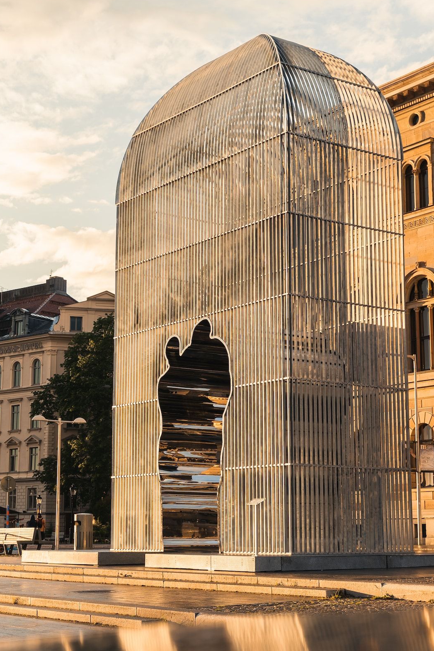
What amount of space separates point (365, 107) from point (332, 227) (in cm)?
332

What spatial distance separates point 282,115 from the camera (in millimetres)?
21077

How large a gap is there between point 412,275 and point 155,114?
1978 cm

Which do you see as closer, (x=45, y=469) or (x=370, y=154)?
(x=370, y=154)

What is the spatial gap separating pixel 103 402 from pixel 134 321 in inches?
1245

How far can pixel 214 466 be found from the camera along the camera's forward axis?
1031 inches

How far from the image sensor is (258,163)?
71.5ft

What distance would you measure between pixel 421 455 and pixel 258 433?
19979 millimetres

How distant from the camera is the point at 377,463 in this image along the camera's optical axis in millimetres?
21418

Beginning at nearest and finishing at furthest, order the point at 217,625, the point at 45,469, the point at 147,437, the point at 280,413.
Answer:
the point at 217,625, the point at 280,413, the point at 147,437, the point at 45,469

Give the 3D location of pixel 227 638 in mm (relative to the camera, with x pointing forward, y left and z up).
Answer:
(10086, -114, -3310)

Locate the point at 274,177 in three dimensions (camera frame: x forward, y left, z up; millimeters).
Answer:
(21216, -1282, 3297)

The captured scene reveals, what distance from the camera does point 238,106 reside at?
887 inches

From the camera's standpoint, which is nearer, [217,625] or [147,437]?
[217,625]

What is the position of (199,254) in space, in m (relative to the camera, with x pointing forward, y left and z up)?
(23.62, 0.43, 1.75)

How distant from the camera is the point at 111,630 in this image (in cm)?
1153

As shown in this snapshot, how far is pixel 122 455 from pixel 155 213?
6.58 meters

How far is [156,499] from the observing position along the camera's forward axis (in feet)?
79.7

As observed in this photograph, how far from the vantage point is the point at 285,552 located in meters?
19.6

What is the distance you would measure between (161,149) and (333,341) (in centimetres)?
773

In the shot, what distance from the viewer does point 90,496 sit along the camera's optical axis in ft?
187

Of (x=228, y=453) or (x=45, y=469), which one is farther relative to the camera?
(x=45, y=469)

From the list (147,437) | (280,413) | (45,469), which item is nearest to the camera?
(280,413)
